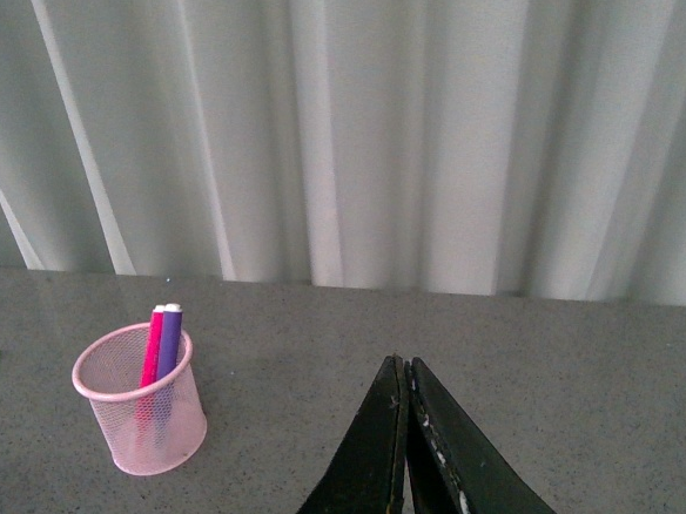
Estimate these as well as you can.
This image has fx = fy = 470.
Question: Looking at this photo, what's the depth of pixel column 6, row 419 (mm)? Reply in plain English.
Answer: I'd say 456 mm.

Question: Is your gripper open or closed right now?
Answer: My gripper looks closed, with its finger tips together.

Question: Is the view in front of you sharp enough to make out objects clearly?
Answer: Yes, the image is reasonably sharp and objects are easy to make out.

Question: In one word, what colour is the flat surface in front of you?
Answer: Grey

Question: Who is nearer to the camera, pixel column 671, row 129 or the cup at column 142, row 412? Reply in plain English.
Answer: Closer: the cup at column 142, row 412

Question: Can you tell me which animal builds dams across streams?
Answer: The beaver

Question: At what distance from the camera does pixel column 44, row 480 appear (mm)? Reply in plain English.
Answer: It's about 392 mm away.

Question: Pixel column 388, row 504 — depth (mm)? Reply in plain English.
Answer: I'd say 61 mm.

